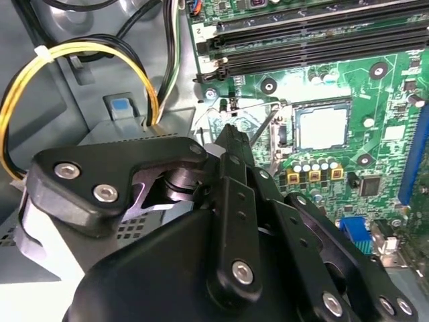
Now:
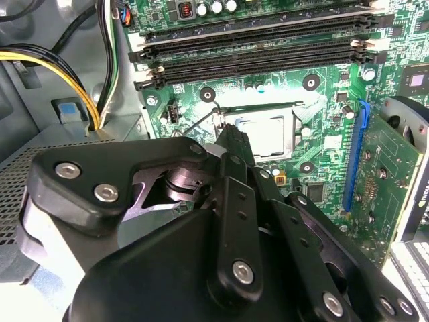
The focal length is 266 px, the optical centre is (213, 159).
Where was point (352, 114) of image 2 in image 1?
[423, 102]
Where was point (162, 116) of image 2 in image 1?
[220, 109]
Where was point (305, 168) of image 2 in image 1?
[363, 161]
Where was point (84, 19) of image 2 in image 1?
[146, 11]
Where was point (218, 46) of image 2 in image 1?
[286, 35]
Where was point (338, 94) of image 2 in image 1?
[405, 83]
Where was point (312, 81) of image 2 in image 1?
[380, 69]
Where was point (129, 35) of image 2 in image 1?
[193, 26]
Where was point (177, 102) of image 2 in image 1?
[236, 94]
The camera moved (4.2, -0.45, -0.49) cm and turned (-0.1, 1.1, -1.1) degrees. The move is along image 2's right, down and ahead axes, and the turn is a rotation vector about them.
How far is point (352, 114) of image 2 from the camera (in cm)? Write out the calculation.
Match in image 1: (423, 102)
Lens distortion: small
Without the rotation = (423, 102) rotated by (0.1, -1.1, 1.1) degrees = (416, 106)
Parallax in x = 416 − 352 = 64 px
Pixels from centre = 416 − 213 = 203 px
Depth = (focal length × move right − pixels from centre × move ahead) / parallax = (266 × 4.2 − 203 × (-0.49)) / 64 = (1117.2 − (-99.47)) / 64 = 1216.67 / 64 = 19.0 cm
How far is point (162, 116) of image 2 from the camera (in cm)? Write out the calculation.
Match in image 1: (220, 109)
Lens distortion: small
Without the rotation = (220, 109) rotated by (0.1, -1.1, 1.1) degrees = (216, 109)
Parallax in x = 216 − 162 = 54 px
Pixels from centre = 216 − 213 = 3 px
Depth = (focal length × move right − pixels from centre × move ahead) / parallax = (266 × 4.2 − 3 × (-0.49)) / 54 = (1117.2 − (-1.47)) / 54 = 1118.67 / 54 = 20.7 cm
